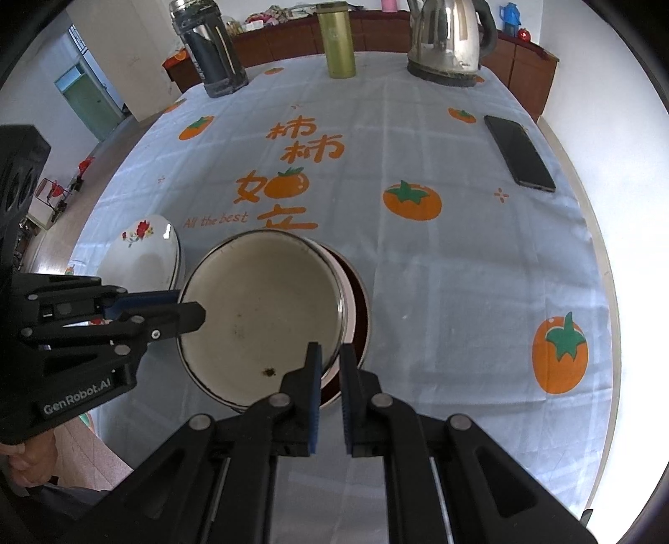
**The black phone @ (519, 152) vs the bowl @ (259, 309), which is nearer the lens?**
the bowl

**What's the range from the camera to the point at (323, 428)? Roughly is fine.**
19 cm

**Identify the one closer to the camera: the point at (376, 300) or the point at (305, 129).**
the point at (376, 300)

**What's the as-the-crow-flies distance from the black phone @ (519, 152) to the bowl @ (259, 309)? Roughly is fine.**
40 cm

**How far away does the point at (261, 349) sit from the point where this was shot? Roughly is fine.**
18 cm

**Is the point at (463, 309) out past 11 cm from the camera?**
yes

